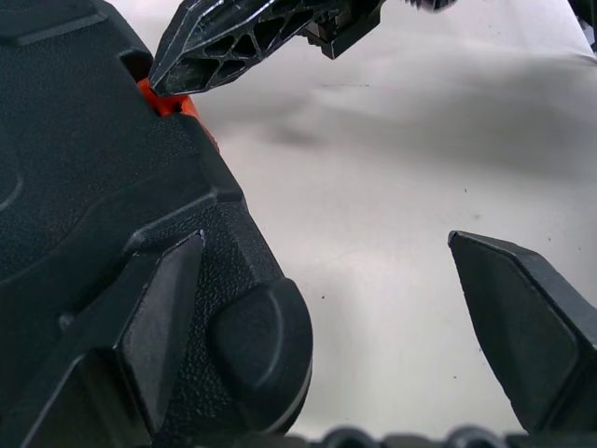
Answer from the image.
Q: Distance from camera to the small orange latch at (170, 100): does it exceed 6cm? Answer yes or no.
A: yes
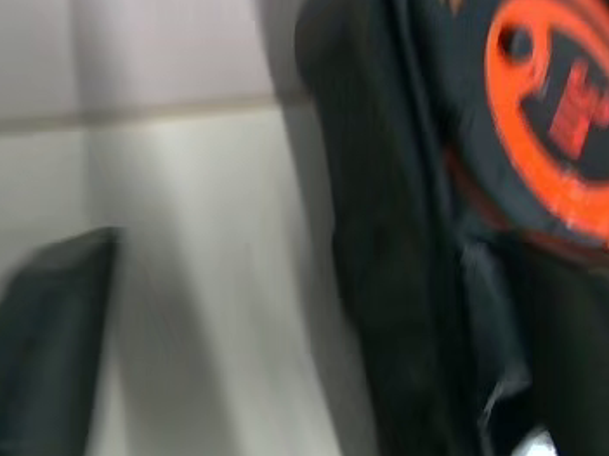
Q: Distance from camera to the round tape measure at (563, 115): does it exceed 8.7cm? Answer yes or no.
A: yes
